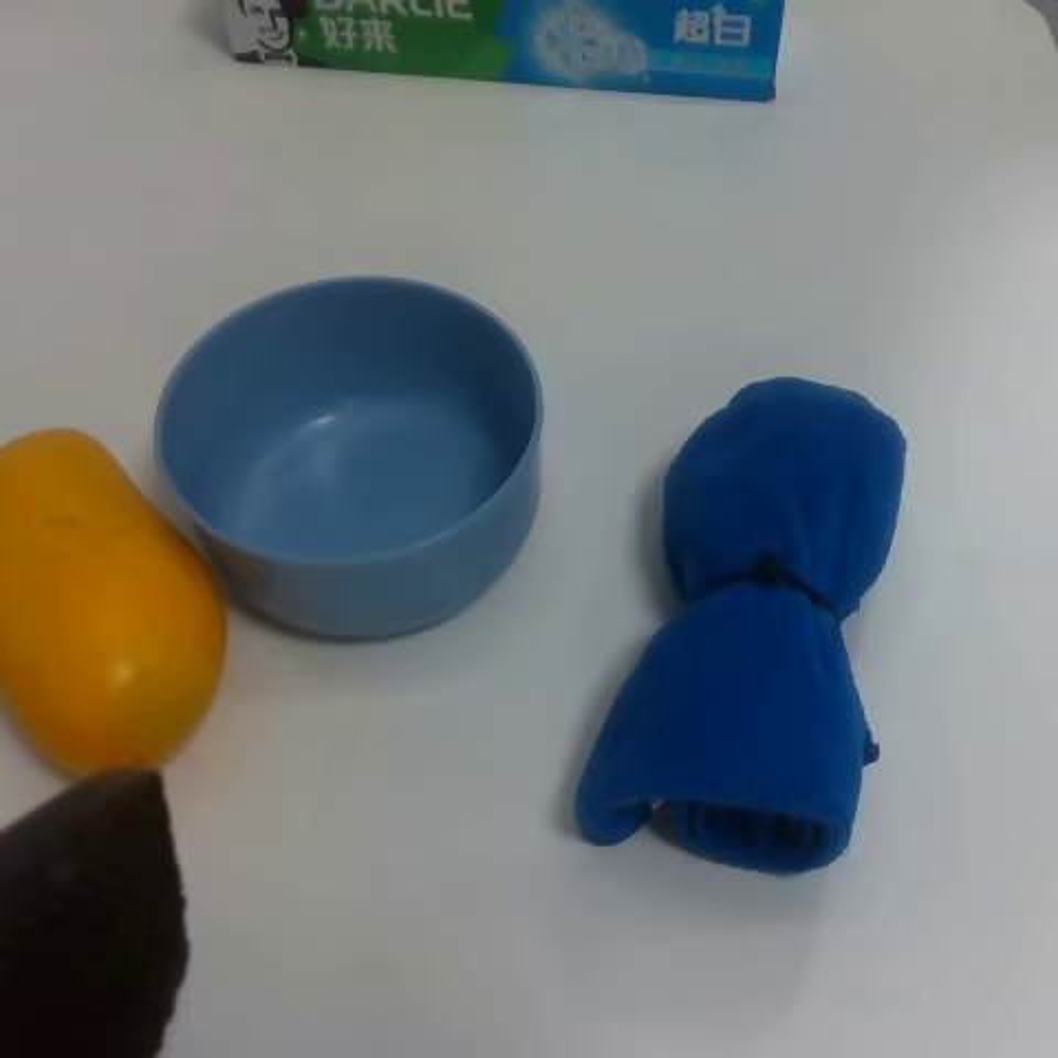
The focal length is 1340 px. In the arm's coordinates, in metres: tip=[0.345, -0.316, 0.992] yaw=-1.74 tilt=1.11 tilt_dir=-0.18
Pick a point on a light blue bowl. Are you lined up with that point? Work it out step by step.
Light blue bowl: pixel (351, 474)
Where the gripper would land if lowered straight down: below the picture
Error right in the picture ≈ -0.109 m
Error up in the picture ≈ 0.259 m
Picture right, in the arm's axes = (cos(yaw), sin(yaw)) = (cos(-1.74), sin(-1.74)) = (-0.168, -0.986)
Picture up, in the arm's axes = (-sin(yaw), cos(yaw)) = (0.986, -0.168)
Move = error right × picture right + error up × picture up = -0.109 × (-0.168, -0.986) + 0.259 × (0.986, -0.168) = (0.274, 0.064) m
Goal = tip + move = (0.345, -0.316) + (0.274, 0.064) = (0.619, -0.252) m
Length of the move = √(0.274² + 0.064²) = 0.281 m
Lined up (within 0.02 m)? 0.281 ≥ 0.02, so no
